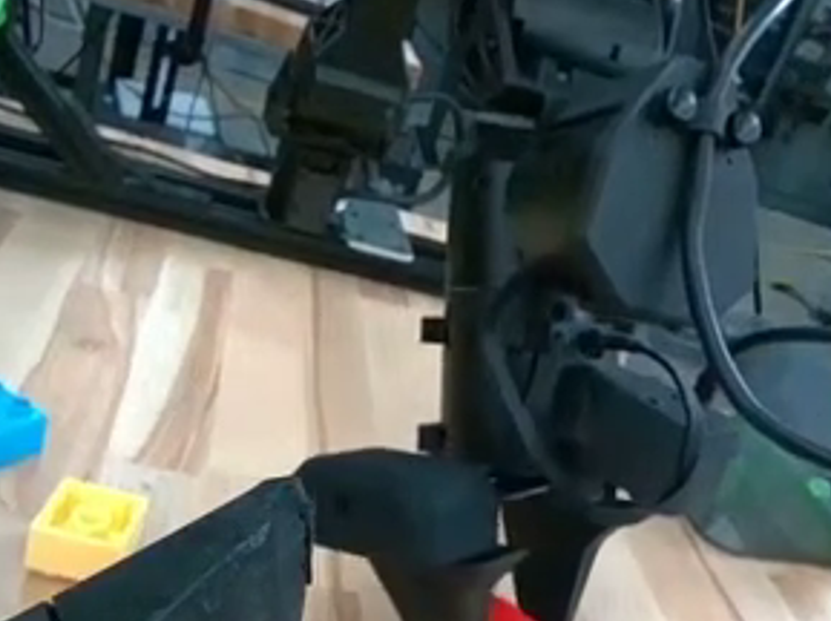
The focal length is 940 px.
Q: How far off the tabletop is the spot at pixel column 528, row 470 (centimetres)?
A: 9.8 cm.
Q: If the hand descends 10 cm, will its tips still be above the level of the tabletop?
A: Yes.
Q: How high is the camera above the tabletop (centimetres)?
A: 26.2 cm.
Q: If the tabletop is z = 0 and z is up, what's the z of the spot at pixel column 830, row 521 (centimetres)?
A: 3.2 cm.
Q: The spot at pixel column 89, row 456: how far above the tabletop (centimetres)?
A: 0.0 cm.
